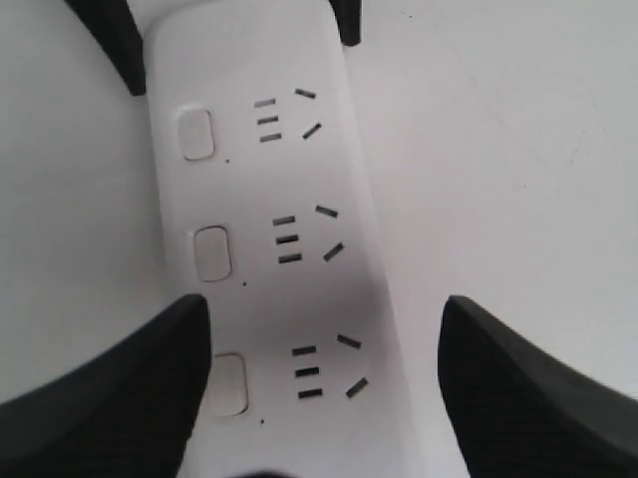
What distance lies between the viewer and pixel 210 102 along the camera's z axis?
0.560 ft

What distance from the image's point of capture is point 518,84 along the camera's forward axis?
0.622 feet

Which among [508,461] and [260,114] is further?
[260,114]

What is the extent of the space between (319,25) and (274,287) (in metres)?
0.092

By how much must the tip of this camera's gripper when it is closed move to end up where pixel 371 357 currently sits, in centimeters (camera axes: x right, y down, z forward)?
(1.5, 0.9, 3.2)

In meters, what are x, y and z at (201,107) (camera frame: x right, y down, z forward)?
(-0.040, -0.039, 0.171)

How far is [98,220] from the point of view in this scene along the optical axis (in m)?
0.196

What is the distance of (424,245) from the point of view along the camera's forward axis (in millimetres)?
182

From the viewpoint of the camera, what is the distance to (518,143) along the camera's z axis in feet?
0.609

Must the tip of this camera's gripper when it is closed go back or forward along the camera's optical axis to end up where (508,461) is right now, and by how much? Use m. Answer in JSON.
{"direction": "back", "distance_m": 0.038}

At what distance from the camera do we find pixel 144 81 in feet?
0.578

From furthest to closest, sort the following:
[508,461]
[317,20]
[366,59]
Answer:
[366,59], [317,20], [508,461]

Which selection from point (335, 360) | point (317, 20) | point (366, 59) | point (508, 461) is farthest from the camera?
point (366, 59)

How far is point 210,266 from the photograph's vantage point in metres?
0.161

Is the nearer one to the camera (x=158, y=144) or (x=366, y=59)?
(x=158, y=144)

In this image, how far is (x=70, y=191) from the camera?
199mm

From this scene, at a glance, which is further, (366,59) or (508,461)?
(366,59)

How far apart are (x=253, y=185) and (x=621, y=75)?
0.144 m

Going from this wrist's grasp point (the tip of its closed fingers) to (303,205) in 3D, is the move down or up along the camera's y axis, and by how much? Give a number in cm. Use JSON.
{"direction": "up", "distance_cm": 3.8}

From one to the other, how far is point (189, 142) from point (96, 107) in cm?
6.3

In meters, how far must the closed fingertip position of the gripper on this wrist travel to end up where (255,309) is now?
0.043

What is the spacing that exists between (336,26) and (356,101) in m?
0.031

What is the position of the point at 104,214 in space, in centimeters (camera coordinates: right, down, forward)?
(-8.5, -0.2, 19.6)

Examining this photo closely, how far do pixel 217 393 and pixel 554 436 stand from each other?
0.111 m

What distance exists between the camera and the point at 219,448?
0.498ft

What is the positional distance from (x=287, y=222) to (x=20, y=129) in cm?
12.8

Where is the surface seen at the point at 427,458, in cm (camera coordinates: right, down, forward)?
(3.8, 8.2, 17.1)
